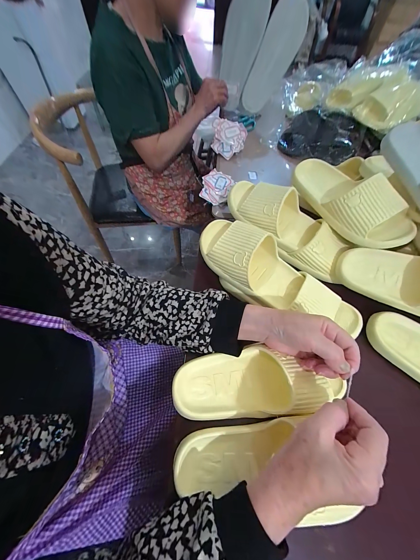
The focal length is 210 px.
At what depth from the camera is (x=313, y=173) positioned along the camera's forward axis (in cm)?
43.6

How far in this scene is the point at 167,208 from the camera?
88.4 centimetres

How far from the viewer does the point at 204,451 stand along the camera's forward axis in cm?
26.8

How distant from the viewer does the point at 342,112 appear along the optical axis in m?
0.608

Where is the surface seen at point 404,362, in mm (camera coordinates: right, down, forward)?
(320, 135, 345)

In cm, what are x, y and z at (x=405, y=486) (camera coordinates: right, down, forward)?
(27.4, 28.8, 29.3)

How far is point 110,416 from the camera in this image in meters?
0.395

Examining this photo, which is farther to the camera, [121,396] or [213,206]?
[213,206]

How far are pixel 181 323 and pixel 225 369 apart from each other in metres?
0.099

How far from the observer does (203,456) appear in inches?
10.49

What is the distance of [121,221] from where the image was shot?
997 mm

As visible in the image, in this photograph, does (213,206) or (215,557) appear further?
(213,206)

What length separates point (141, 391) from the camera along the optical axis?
0.497 meters

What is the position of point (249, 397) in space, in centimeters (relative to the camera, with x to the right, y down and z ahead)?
(5.8, 17.2, 30.8)

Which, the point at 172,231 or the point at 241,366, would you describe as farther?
the point at 172,231

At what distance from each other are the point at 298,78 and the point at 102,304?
1.202 metres

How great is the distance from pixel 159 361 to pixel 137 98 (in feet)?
2.449

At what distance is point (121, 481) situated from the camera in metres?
0.402

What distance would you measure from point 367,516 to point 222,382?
25.9 centimetres

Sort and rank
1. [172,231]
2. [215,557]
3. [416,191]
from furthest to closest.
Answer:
1. [172,231]
2. [416,191]
3. [215,557]

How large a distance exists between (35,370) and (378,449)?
52.4 cm

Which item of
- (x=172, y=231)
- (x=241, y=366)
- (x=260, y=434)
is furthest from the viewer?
(x=172, y=231)

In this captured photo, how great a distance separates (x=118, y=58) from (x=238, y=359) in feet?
2.479
